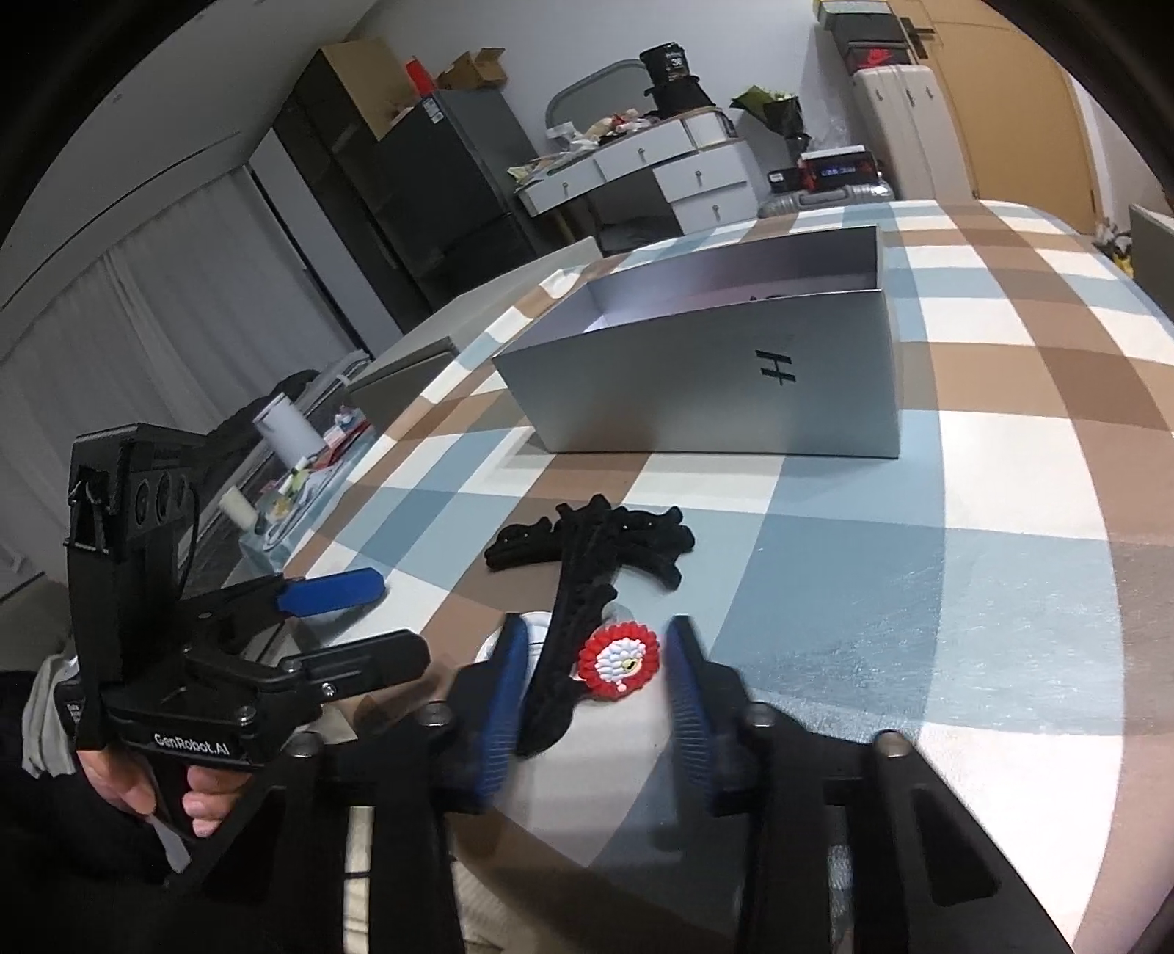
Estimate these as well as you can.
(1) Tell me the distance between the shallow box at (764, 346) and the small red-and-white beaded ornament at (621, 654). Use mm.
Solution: 106 millimetres
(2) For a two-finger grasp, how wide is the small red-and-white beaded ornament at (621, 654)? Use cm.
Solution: 2.3 centimetres
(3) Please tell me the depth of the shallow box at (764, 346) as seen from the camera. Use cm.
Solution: 13.6 centimetres
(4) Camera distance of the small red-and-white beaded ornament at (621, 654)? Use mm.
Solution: 116 millimetres
